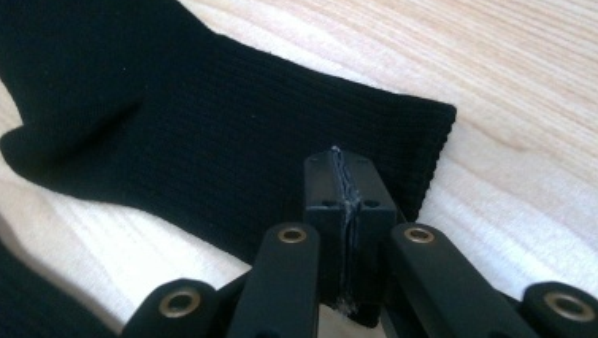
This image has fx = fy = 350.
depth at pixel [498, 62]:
12.8 centimetres
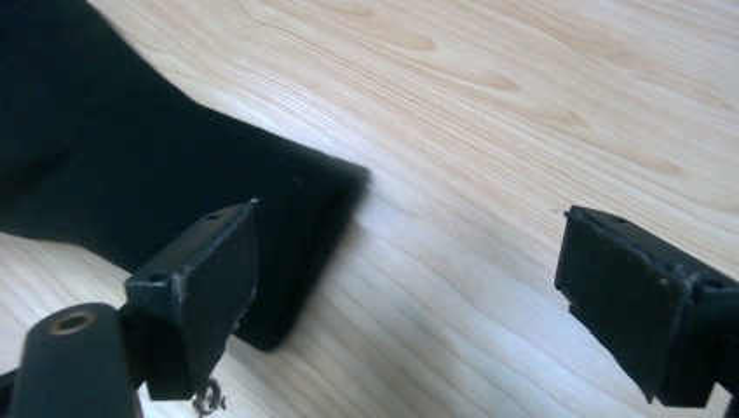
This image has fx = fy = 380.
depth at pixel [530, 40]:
21.5 centimetres
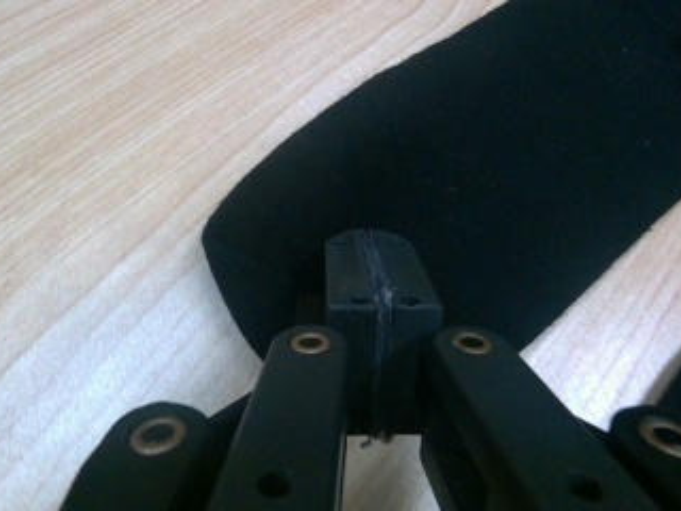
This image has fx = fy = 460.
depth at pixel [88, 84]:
13.9 centimetres
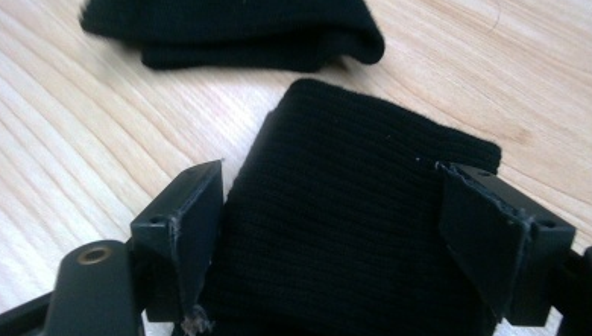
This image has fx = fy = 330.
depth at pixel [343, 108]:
9.2 centimetres
